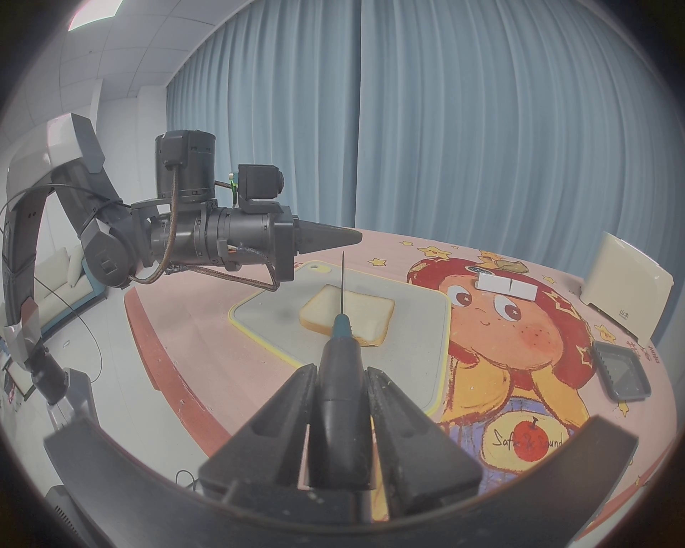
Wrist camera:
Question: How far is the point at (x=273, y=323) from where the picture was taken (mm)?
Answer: Roughly 207 mm from the viewpoint.

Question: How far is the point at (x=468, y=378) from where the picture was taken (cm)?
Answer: 13.9 cm from the camera.

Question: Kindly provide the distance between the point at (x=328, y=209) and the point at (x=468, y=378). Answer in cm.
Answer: I'd say 111.5 cm.

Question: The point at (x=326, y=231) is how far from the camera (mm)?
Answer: About 182 mm from the camera.

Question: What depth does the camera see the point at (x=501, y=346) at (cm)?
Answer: I'd estimate 16.4 cm.

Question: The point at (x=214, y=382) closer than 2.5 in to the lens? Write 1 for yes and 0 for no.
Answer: 0

